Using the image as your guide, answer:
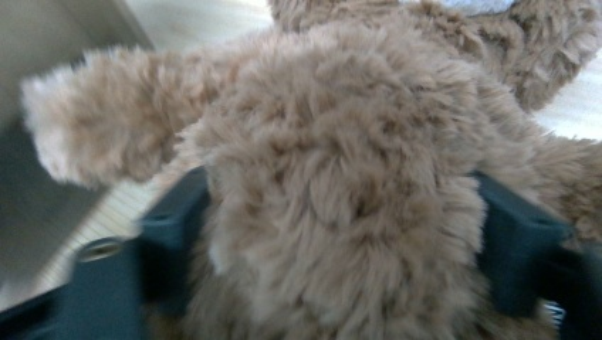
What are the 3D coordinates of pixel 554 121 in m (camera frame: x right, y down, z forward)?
(0.133, -0.026, 0.160)

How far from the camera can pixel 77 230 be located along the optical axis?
0.188m

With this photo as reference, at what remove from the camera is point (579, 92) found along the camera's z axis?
165 millimetres

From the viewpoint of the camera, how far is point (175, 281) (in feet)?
0.211

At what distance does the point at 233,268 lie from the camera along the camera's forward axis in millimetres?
64

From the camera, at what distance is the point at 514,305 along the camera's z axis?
0.208 ft

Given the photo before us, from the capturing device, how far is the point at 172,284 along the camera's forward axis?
0.211 ft

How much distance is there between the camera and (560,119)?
6.31 inches

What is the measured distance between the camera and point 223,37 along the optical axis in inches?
9.49

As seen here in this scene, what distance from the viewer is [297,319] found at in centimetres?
6.0
